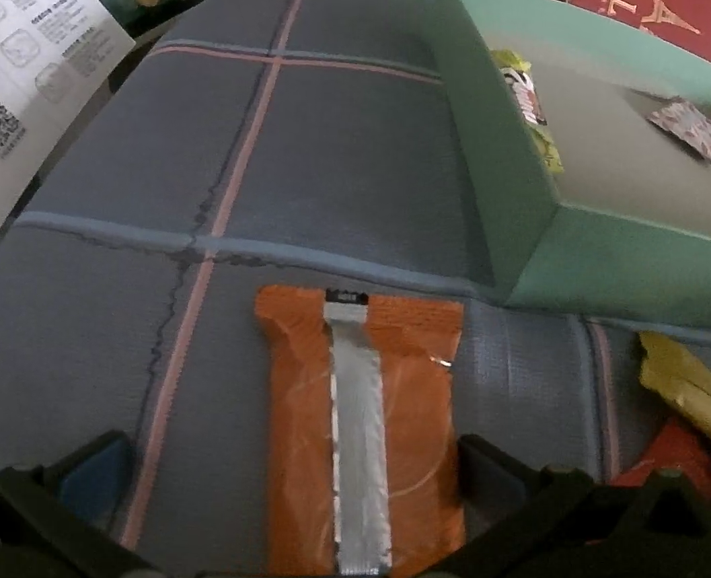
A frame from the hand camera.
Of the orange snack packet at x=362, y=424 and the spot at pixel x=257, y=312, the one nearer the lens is the orange snack packet at x=362, y=424.
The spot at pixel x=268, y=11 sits 35.1 cm from the camera.
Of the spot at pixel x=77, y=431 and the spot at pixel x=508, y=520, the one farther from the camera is the spot at pixel x=77, y=431.
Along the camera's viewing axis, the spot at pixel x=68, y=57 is 35.5 cm out.
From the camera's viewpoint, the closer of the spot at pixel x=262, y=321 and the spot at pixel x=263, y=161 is the spot at pixel x=262, y=321.
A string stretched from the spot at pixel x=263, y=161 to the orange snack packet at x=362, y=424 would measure 14.7 cm.
